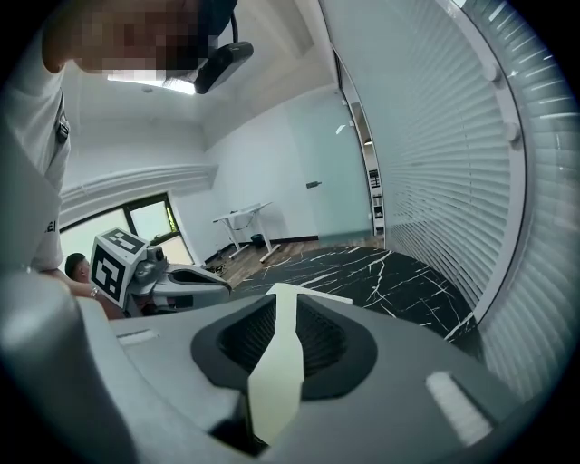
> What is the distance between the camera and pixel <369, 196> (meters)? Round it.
1.8 m.
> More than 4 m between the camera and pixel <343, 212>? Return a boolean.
False
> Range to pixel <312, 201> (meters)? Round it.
2.1 m.
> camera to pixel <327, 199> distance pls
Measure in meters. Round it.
2.0 m.
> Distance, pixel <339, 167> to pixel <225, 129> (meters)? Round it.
2.5 m.
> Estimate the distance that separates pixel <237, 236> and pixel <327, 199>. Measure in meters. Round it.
2.3 m.
